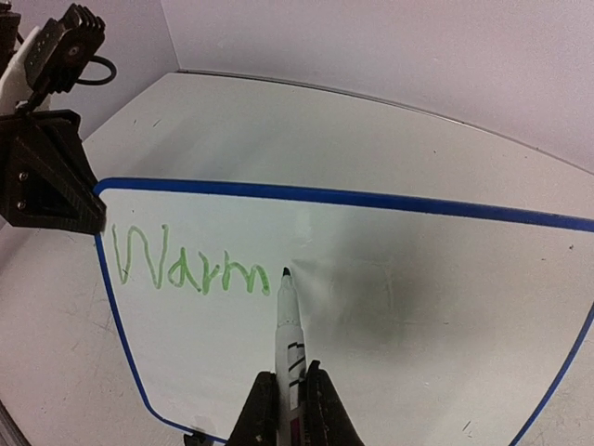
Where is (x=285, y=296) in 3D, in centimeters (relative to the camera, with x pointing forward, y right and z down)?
(12.8, -0.2, 2.9)

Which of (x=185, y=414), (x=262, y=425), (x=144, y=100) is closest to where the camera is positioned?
(x=262, y=425)

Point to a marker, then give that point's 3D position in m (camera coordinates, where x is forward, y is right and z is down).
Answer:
[288, 325], at (0.110, -0.001, 0.036)

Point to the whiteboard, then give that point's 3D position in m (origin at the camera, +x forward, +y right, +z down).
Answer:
(418, 306), at (0.140, 0.061, 0.038)

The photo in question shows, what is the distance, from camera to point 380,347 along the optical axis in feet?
0.501

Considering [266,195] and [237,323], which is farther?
[237,323]

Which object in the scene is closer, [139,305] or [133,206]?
[133,206]

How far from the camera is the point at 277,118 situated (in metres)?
0.525

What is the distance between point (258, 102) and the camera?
0.564 m

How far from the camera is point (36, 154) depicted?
0.143 metres

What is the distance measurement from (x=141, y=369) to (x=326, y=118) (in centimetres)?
45.1

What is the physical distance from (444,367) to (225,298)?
12.5cm

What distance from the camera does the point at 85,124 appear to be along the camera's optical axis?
1.922 ft

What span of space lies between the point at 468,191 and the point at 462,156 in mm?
75

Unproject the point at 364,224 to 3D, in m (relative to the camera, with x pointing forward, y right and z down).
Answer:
(0.133, 0.031, 0.000)

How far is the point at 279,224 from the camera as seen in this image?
141 millimetres

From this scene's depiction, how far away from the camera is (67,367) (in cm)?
28.2

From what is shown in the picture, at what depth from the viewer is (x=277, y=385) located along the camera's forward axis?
8.4 cm

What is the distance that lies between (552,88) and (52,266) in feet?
2.674
